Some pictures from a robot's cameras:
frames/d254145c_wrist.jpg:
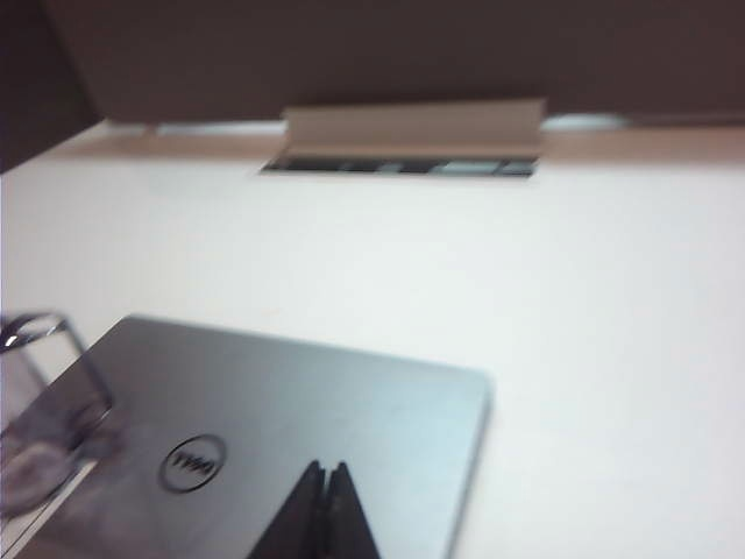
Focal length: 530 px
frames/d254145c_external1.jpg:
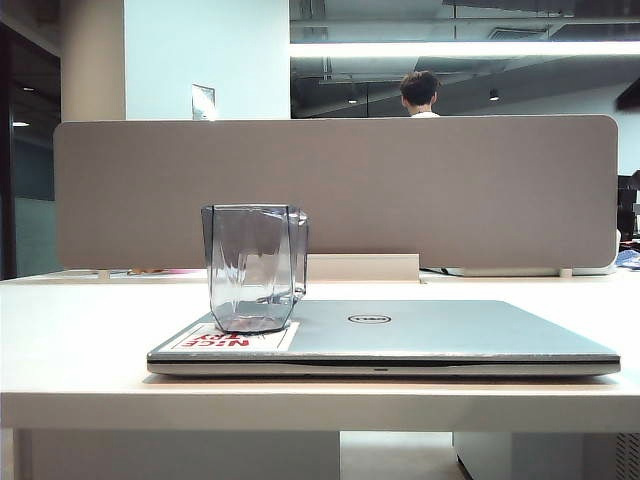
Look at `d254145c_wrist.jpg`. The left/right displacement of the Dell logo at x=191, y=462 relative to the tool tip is 10.9 cm to the left.
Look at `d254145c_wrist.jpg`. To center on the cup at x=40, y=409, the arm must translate left.
